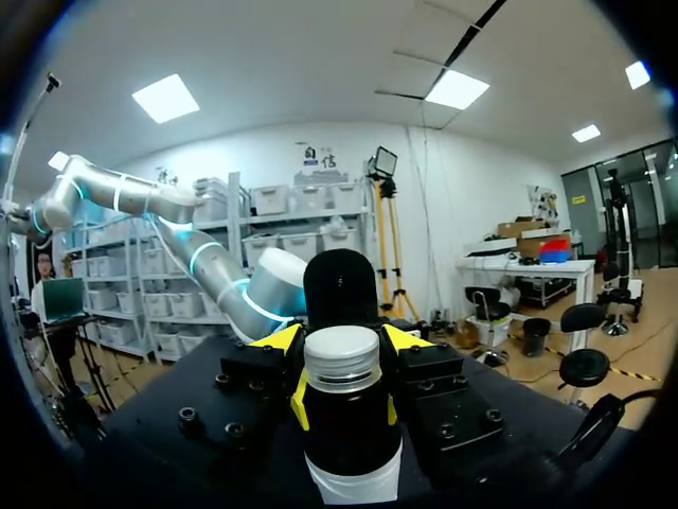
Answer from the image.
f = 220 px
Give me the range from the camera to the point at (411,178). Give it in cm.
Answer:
I'd say 247 centimetres.
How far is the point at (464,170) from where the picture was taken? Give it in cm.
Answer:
260 centimetres.
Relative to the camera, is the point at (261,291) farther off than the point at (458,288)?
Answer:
No.
